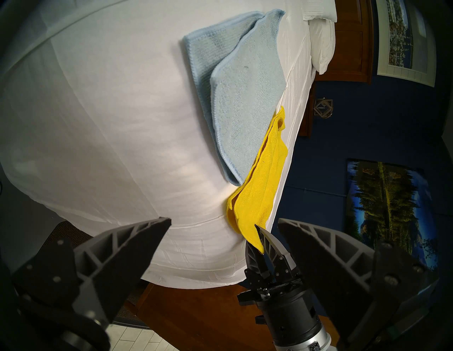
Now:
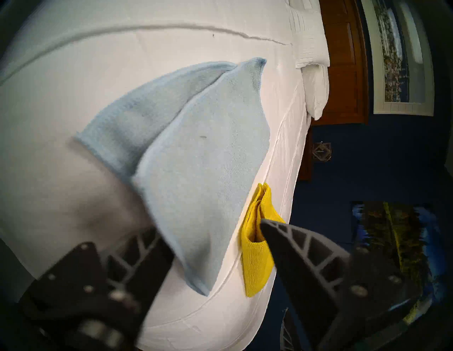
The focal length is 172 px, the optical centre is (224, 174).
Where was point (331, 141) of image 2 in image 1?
[333, 97]
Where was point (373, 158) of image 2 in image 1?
[372, 119]
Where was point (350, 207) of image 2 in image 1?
[345, 163]
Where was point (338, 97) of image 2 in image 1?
[343, 54]
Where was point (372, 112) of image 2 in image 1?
[376, 72]
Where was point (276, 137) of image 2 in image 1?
[285, 84]
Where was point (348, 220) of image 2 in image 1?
[342, 175]
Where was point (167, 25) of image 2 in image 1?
out of view
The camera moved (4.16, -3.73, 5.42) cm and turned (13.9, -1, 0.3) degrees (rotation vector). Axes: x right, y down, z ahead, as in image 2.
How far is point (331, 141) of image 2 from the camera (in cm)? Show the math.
In image 1: (333, 97)
Lens distortion: too large to triangulate
Depth ≈ 188.6 cm
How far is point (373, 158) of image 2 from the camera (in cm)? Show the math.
In image 1: (372, 119)
Lens distortion: too large to triangulate
Depth ≈ 171.1 cm
